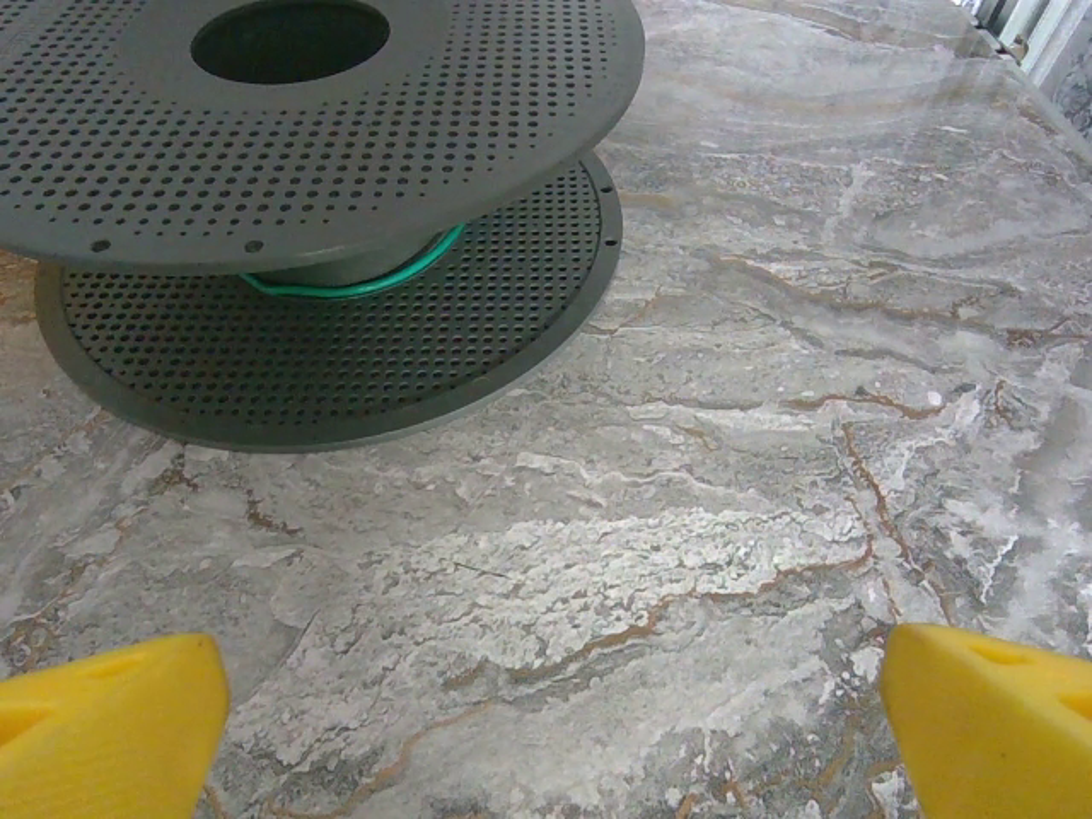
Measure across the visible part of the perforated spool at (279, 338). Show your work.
Physical span ≈ 16.6 cm
Edges: (74, 379), (611, 272)
Span in pixels = sqrt((611 - 74)^2 + (379 - 272)^2) = 548 px
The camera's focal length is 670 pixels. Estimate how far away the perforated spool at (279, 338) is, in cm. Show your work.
Depth = focal length * physical span / span in pixels = 670 * 16.6 / 548 = 20.3 cm
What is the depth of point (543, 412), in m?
0.19
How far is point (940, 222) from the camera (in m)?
0.24
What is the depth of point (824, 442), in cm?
18.4
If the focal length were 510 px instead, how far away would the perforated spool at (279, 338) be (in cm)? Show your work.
Depth = focal length * physical span / span in pixels = 510 * 16.6 / 548 = 15.4 cm
